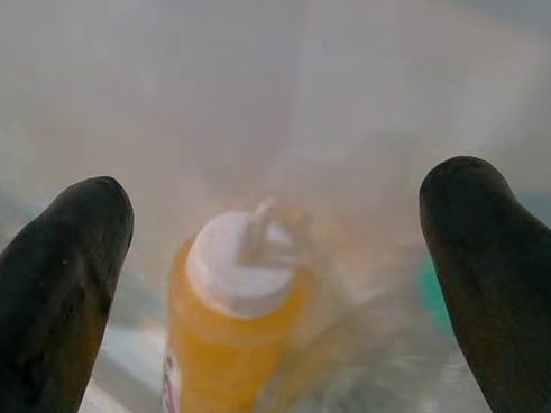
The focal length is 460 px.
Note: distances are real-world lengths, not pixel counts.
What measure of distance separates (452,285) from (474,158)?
0.028 meters

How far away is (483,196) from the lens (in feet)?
0.272

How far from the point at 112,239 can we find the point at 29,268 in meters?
0.021

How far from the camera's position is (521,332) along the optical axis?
0.234ft

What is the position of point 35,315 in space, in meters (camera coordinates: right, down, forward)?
(-0.032, 0.015, 0.060)

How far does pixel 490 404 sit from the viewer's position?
0.079 metres

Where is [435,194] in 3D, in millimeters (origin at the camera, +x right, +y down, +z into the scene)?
(32, -2, 93)

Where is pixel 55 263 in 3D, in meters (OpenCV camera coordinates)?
(-0.033, 0.008, 0.066)

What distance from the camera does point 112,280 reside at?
0.085 m

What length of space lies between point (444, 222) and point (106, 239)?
0.064m

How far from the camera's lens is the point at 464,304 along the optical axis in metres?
0.085

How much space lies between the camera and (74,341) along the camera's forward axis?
0.225 feet

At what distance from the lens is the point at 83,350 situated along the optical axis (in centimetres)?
7.3

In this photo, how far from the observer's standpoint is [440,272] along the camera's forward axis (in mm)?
95

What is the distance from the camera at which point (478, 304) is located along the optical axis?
8.1 centimetres
